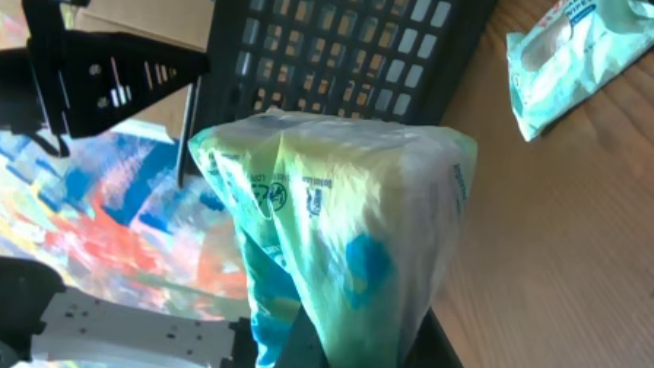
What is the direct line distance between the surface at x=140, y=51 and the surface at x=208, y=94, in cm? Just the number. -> 19.1
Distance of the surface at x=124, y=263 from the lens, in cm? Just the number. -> 121.9
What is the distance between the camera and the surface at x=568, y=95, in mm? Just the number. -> 293
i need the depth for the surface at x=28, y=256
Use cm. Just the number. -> 120.4
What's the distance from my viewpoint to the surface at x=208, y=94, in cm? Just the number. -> 50.1
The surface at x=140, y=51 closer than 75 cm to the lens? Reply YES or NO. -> YES
